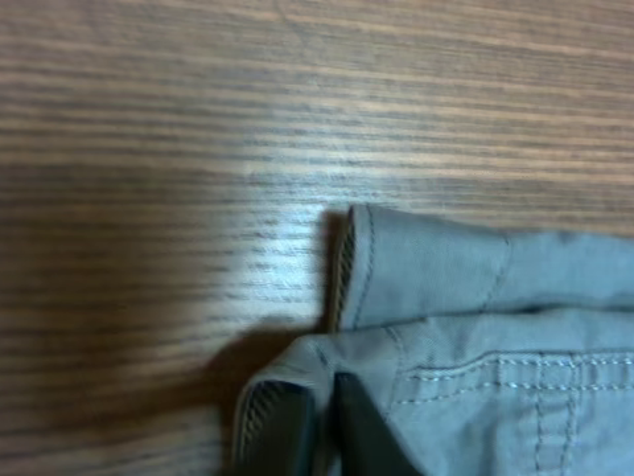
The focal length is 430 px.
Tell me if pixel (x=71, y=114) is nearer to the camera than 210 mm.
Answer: yes
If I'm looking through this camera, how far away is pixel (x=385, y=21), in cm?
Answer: 12.5 cm or so.
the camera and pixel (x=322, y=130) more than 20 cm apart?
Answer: no
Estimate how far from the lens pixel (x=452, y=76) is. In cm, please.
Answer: Approximately 13.0 cm.
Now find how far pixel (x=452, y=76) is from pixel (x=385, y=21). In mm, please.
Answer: Around 26 mm.
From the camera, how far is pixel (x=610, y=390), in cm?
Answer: Maybe 13.1 cm.
